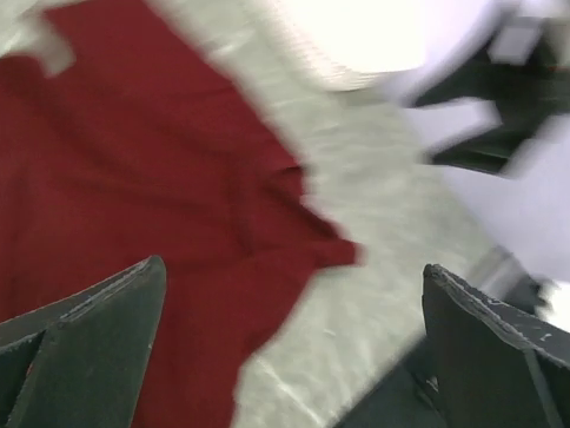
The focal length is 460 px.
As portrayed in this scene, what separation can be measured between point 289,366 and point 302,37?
1.642 feet

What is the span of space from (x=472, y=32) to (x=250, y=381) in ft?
2.15

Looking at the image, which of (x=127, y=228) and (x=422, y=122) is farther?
(x=422, y=122)

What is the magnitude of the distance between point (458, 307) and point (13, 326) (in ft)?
0.32

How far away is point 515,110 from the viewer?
359 millimetres

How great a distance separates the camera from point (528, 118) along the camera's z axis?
350 millimetres

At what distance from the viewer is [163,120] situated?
53.2 centimetres

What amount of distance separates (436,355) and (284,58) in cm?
65.9

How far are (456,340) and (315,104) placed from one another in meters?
0.63

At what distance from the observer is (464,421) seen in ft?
0.34

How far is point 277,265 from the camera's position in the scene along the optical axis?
0.49m

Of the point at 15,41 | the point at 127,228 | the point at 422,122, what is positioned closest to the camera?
the point at 127,228

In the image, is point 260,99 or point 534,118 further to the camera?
point 260,99

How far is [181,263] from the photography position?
456 mm

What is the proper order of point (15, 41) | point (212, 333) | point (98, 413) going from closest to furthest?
point (98, 413) < point (212, 333) < point (15, 41)

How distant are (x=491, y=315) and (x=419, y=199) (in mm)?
669

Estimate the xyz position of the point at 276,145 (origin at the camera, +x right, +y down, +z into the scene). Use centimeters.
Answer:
(-1.1, -8.9, 60.8)

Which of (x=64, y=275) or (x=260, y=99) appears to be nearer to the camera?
(x=64, y=275)

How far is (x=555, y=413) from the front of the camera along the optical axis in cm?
6.5

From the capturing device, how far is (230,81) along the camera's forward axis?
629 mm

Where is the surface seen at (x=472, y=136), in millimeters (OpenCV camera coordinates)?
(154, -64, 371)

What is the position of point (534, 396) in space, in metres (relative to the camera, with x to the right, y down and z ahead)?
(0.040, 0.030, 0.072)

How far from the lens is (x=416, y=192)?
745 millimetres
